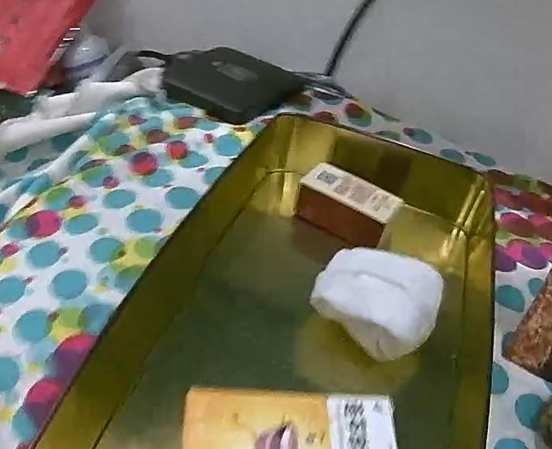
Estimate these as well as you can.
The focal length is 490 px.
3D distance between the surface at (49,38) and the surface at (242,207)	32 cm
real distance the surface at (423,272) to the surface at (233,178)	12 cm
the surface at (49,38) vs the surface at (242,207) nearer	The surface at (242,207)
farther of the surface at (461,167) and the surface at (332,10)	The surface at (332,10)
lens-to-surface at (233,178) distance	29 cm
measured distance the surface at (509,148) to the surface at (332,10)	21 cm
